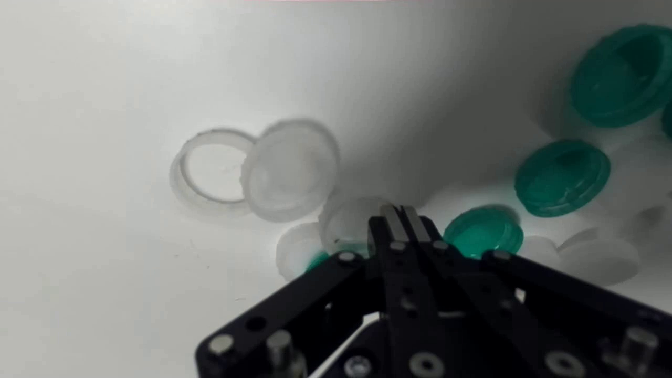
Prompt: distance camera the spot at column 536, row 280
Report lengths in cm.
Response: Approx. 11.0 cm.

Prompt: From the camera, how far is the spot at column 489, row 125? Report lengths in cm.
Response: Approx. 15.8 cm.

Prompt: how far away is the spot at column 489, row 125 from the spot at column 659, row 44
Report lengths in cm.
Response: Approx. 6.7 cm.

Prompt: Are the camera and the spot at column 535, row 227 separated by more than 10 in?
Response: No.

